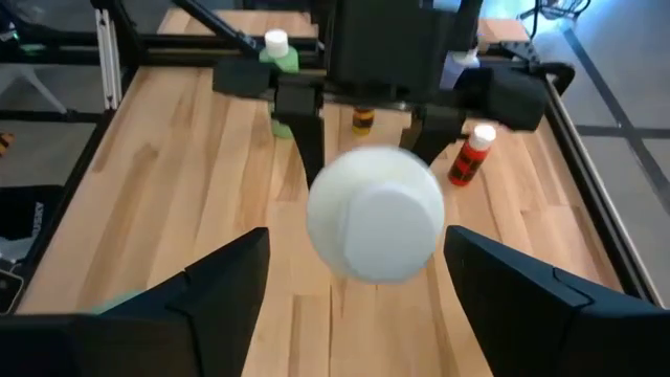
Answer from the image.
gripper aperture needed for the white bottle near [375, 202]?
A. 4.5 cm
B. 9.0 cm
A
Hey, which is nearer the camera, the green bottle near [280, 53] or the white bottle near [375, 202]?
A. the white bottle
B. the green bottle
A
